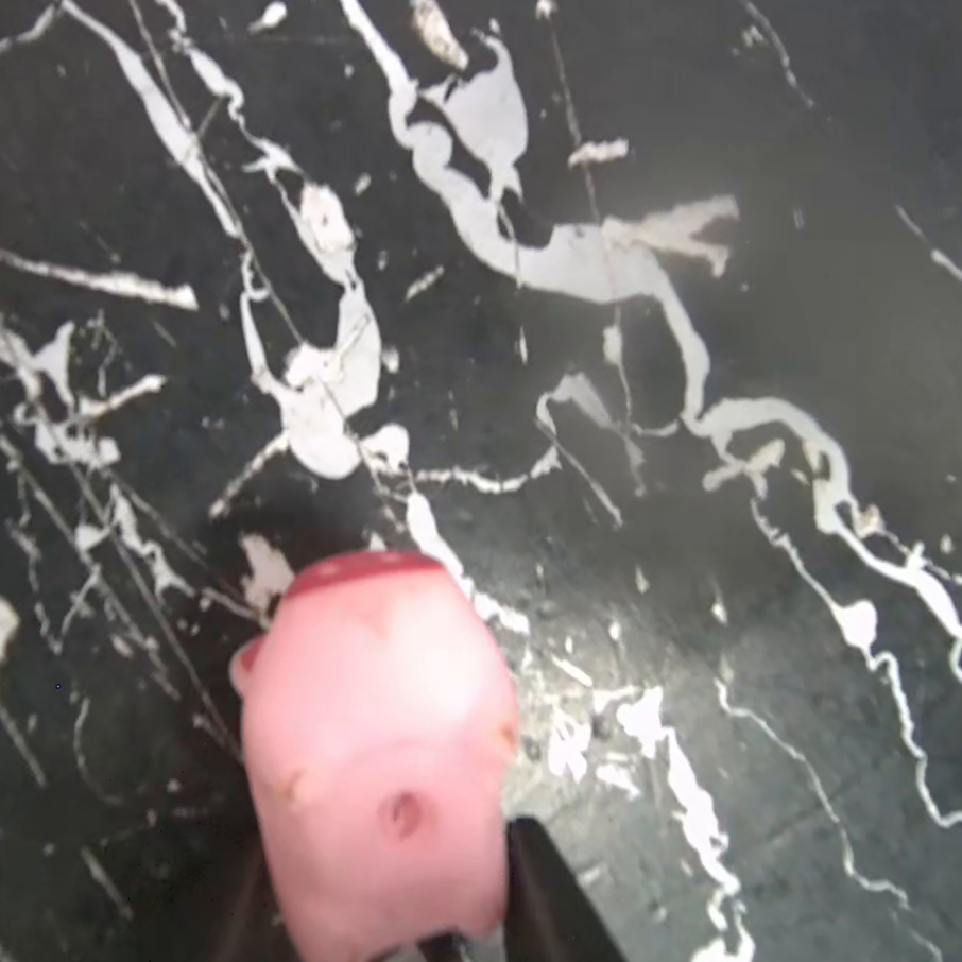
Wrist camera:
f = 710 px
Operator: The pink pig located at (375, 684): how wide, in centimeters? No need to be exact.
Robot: 3
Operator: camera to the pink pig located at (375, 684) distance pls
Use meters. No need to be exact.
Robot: 0.08
